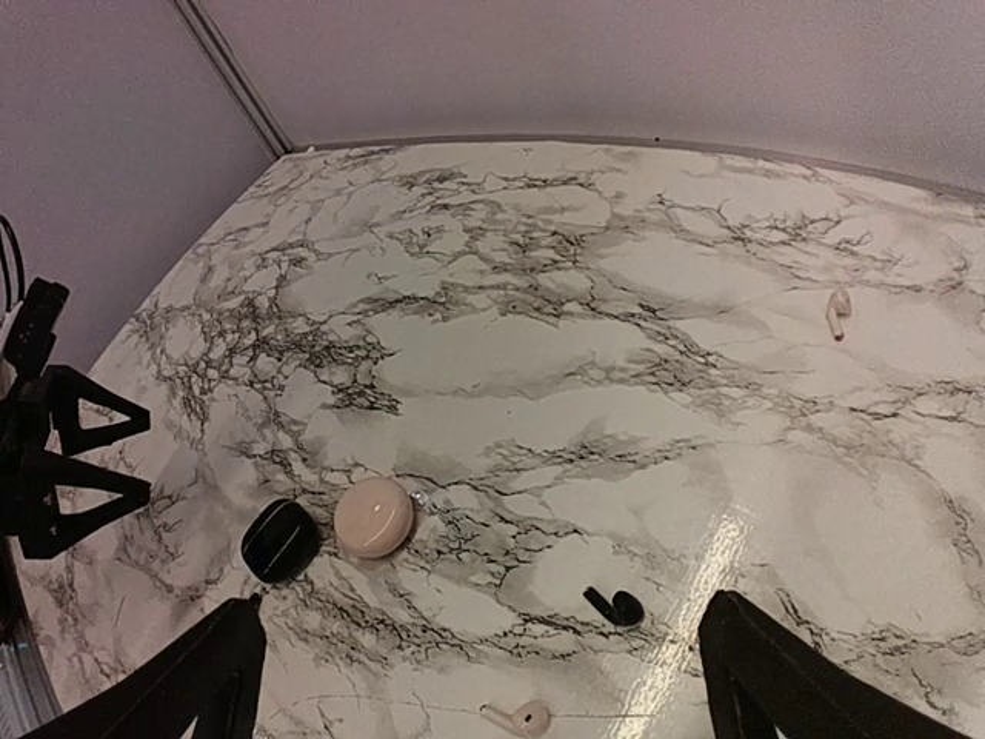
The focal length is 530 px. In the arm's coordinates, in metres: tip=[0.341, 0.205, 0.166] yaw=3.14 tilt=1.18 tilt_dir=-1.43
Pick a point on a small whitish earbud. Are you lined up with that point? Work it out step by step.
Small whitish earbud: pixel (528, 722)
Where the gripper would land if lowered vertically: (598, 689)
Offset right in the picture ≈ -0.035 m
Offset up in the picture ≈ -0.013 m
Picture right, in the arm's axes = (cos(yaw), sin(yaw)) = (cos(3.14), sin(3.14)) = (-1.000, 0.002)
Picture up, in the arm's axes = (-sin(yaw), cos(yaw)) = (-0.002, -1.000)
Move = offset right × picture right + offset up × picture up = -0.035 × (-1.000, 0.002) + (-0.013) × (-0.002, -1.000) = (0.035, 0.013) m
New position = tip + move = (0.341, 0.205) + (0.035, 0.013) = (0.376, 0.218) m
Length of the move = √(0.035² + 0.013²) = 0.037 m
Lined up (within 0.02 m)? 0.037 ≥ 0.02, so no
